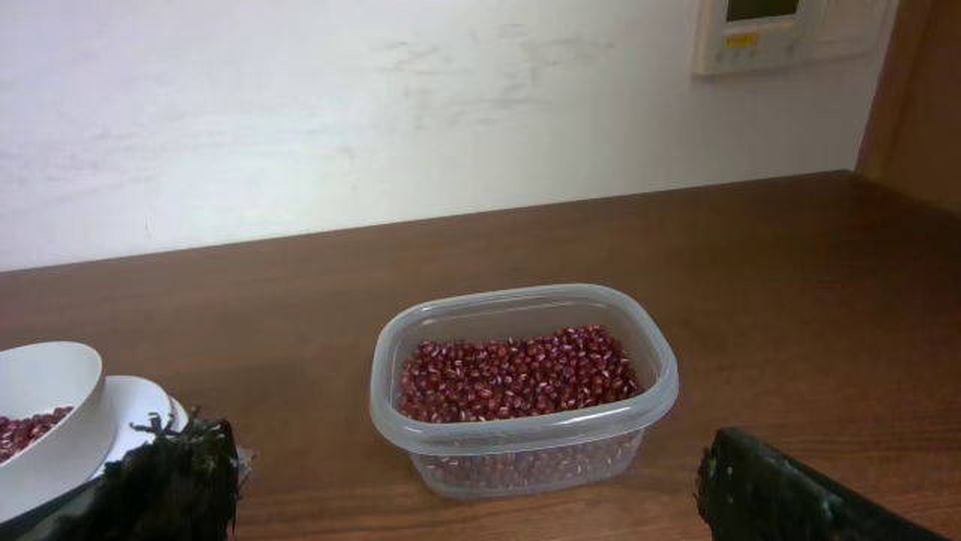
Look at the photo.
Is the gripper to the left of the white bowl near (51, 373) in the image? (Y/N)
N

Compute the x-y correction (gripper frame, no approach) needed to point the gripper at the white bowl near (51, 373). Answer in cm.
Go 26.2 cm left and 11.0 cm down.

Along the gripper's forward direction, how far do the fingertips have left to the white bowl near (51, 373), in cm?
17.0 cm or so.

